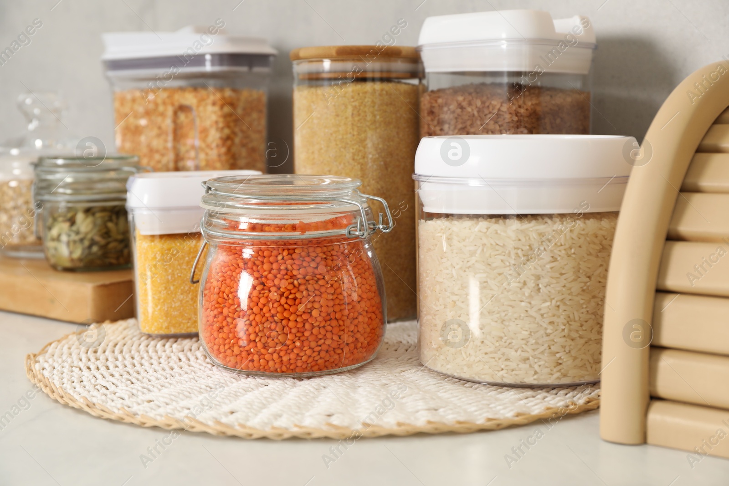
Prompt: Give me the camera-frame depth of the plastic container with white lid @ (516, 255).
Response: The camera is 0.609 m from the plastic container with white lid @ (516, 255).

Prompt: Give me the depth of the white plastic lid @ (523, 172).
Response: The camera is 0.603 m from the white plastic lid @ (523, 172).

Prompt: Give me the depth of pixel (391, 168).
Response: The camera is 0.769 m from pixel (391, 168).

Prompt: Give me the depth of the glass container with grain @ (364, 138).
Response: The camera is 0.759 m from the glass container with grain @ (364, 138).

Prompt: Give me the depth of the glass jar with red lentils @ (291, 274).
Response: The camera is 0.640 m from the glass jar with red lentils @ (291, 274).

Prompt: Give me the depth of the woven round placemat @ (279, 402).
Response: The camera is 0.607 m from the woven round placemat @ (279, 402).

